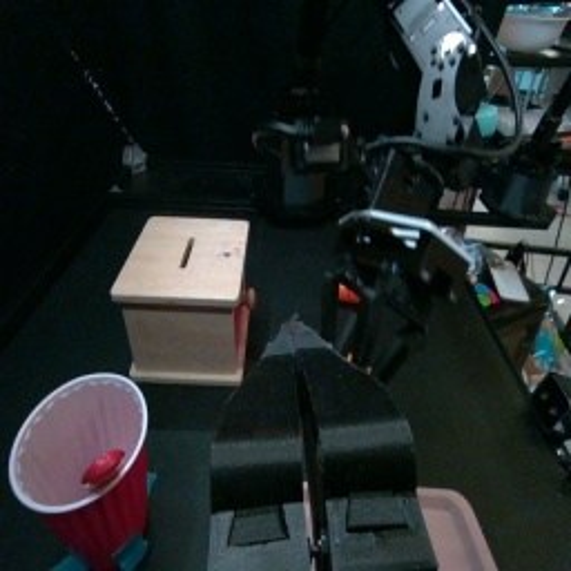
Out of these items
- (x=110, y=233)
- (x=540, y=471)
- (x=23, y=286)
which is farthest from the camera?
(x=110, y=233)

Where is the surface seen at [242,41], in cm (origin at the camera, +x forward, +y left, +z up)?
(78.2, 9.9, 41.8)

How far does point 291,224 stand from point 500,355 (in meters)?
0.412

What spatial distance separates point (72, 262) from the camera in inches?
23.65

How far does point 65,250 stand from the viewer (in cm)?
59.7

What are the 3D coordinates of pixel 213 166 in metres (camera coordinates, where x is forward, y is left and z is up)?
(0.898, 0.188, 0.236)

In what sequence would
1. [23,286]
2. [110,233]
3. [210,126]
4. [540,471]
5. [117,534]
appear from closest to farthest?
[117,534], [540,471], [23,286], [110,233], [210,126]

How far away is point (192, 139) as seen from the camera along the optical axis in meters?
0.883

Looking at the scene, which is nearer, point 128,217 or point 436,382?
point 436,382

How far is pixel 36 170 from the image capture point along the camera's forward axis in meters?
0.545

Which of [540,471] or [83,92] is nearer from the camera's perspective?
[540,471]

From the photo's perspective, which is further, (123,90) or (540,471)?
(123,90)

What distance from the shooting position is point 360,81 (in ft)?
2.664

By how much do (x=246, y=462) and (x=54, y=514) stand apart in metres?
0.259

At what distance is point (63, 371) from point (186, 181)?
0.480 metres

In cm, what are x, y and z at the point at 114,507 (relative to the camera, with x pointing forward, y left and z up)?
(26.9, 13.3, -12.7)

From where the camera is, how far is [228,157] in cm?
90.4

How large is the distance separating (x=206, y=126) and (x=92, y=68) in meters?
0.257

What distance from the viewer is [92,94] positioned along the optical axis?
2.300 feet

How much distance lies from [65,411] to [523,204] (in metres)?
0.920

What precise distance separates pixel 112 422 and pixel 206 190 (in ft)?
1.819

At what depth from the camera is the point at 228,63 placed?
0.805 m

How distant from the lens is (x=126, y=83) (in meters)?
0.825
